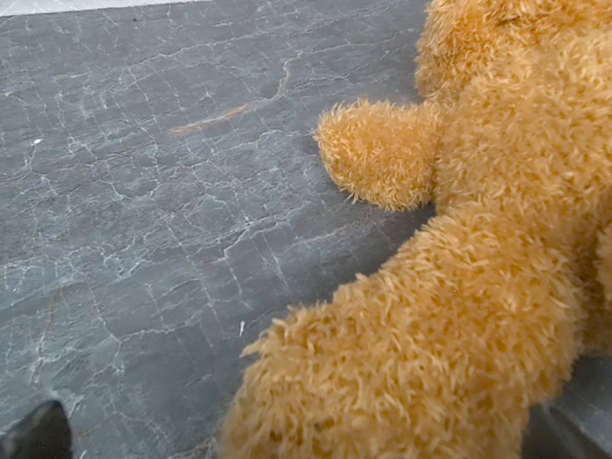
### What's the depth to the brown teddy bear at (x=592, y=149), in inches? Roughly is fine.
6 inches.

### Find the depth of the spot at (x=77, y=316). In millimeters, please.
208 millimeters.

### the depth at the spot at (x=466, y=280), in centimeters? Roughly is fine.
14 centimeters.

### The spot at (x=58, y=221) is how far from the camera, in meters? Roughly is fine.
0.24 meters.

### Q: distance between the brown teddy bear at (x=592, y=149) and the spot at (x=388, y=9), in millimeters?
272 millimeters.

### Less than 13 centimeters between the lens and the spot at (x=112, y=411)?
Nope.

